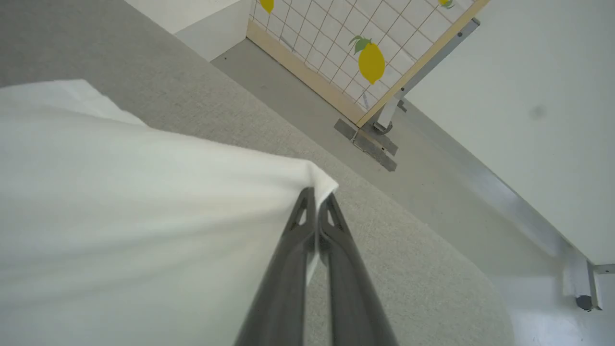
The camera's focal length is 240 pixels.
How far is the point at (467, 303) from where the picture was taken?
10.2 in

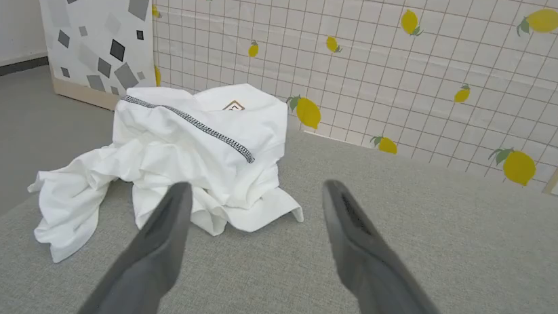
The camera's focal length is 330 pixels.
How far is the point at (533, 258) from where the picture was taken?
13.2 in

